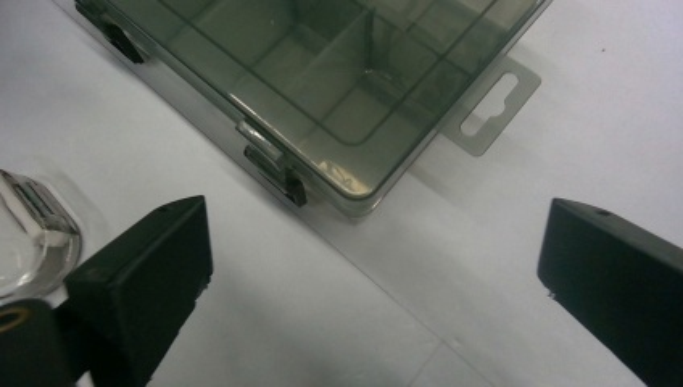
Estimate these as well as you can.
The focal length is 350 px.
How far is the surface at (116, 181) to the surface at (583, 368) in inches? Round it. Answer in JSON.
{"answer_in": 9}
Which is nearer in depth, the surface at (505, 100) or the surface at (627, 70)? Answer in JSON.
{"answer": "surface at (505, 100)"}
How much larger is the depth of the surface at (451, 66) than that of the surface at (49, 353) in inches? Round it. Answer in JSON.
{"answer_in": 3}
